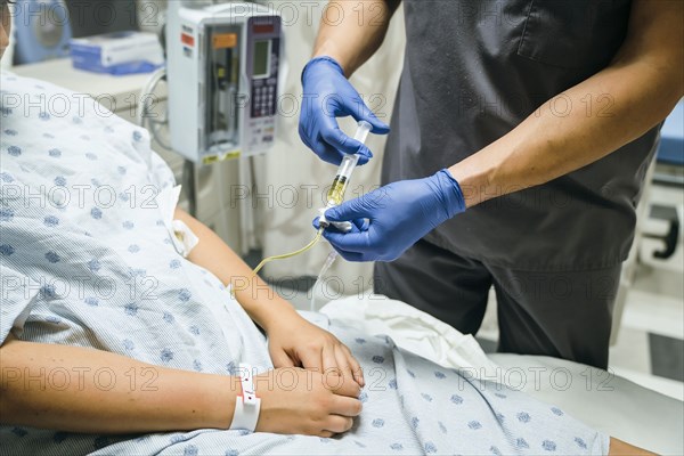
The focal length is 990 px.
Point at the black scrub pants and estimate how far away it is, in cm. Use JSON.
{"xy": [518, 295], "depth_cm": 153.5}
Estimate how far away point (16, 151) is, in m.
1.35
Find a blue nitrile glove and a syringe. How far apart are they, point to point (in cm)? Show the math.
Blue nitrile glove: at (393, 217), depth ~ 133.1 cm
Syringe: at (344, 176), depth ~ 140.9 cm
Gap in the image plane ~ 8.8 cm
Depth gap = 140.9 - 133.1 = 7.8 cm
Distance = sqrt(gap in the image plane**2 + depth gap**2) = sqrt(8.8**2 + 7.8**2) = 11.8 cm
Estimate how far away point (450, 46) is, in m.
1.47
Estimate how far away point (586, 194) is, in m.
1.46
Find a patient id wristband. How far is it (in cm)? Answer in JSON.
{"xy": [246, 401], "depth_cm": 125.7}
